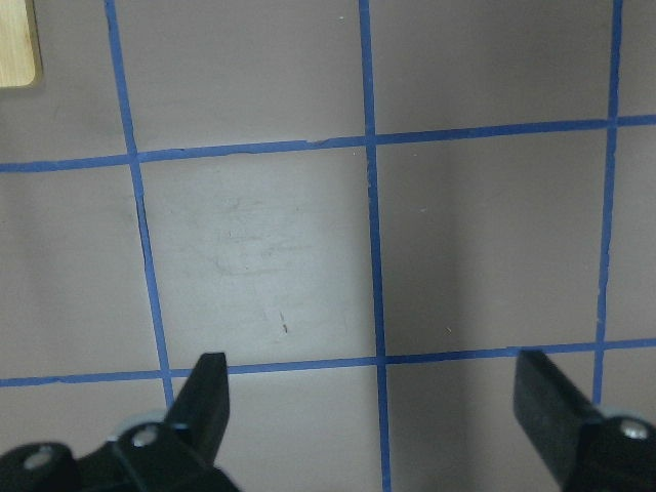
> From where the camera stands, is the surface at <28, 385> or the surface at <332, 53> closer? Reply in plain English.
Between the surface at <28, 385> and the surface at <332, 53>, the one that comes first in depth is the surface at <332, 53>.
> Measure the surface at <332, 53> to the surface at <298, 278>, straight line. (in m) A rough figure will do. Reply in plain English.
The surface at <298, 278> lies at a distance from the surface at <332, 53> of about 0.23 m.
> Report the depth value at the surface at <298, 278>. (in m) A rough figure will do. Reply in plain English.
The surface at <298, 278> lies at roughly 0.51 m from the camera.
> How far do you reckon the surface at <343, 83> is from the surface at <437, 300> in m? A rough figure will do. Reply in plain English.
The distance of the surface at <343, 83> from the surface at <437, 300> is about 0.24 m.
